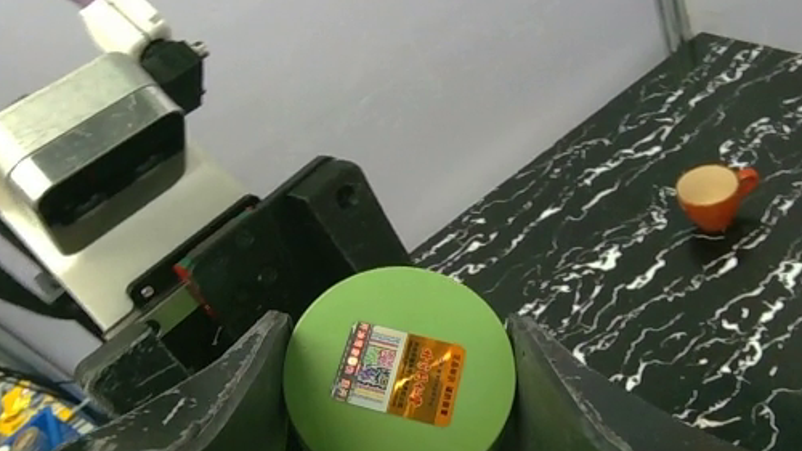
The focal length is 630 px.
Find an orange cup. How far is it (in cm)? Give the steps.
Location: (711, 190)
Opposite edges: (692, 220), (727, 167)
Apparent size = √((727 − 692)² + (220 − 167)²) = 64 px
Actual size ≈ 6.6 cm
Distance from the camera = focal length × actual size ÷ apparent size = 630 × 6.6 ÷ 64 = 65.0 cm
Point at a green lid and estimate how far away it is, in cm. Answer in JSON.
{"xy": [382, 450], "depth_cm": 11.9}
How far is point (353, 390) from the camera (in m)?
0.125
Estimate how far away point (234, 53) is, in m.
0.729
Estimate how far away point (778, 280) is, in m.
0.623
